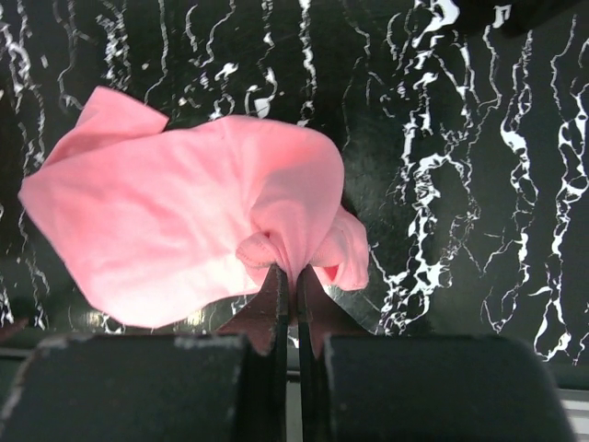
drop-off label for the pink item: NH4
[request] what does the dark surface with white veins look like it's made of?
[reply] black marble, or something printed like it
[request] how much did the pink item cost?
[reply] can't tell from the photo
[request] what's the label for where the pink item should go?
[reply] the pink item should go to the spot labelled NH4.
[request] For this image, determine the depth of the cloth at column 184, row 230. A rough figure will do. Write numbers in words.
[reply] Thirty-five centimetres
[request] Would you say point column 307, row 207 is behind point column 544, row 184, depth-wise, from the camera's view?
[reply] No
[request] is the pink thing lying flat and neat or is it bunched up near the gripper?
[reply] bunched up near the gripper
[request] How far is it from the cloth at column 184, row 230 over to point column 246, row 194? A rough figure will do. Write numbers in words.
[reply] Eight centimetres
